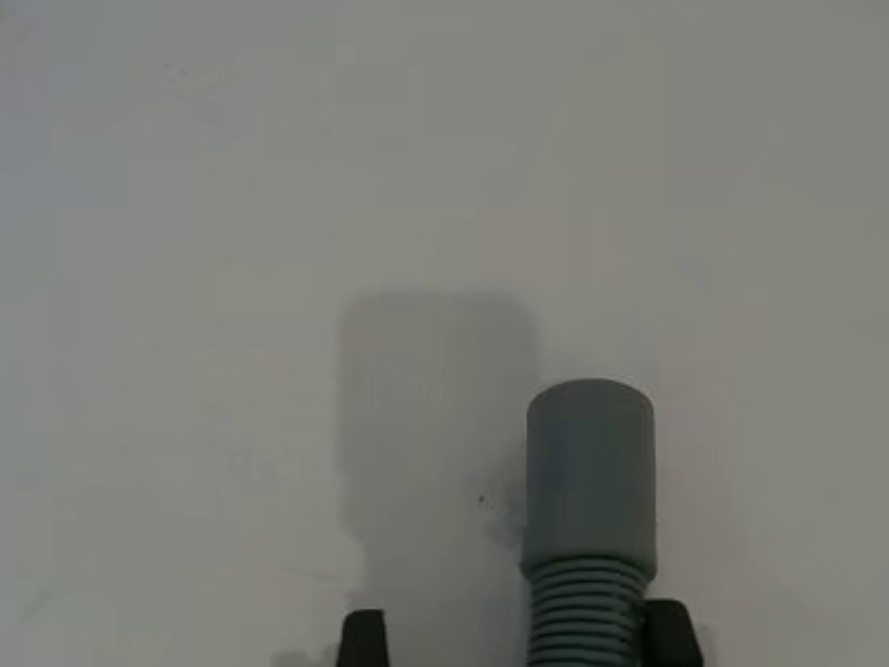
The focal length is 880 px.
[INFO] viewer distance to the socket cuff (cm): 17
[INFO] physical length of the socket cuff (cm): 4
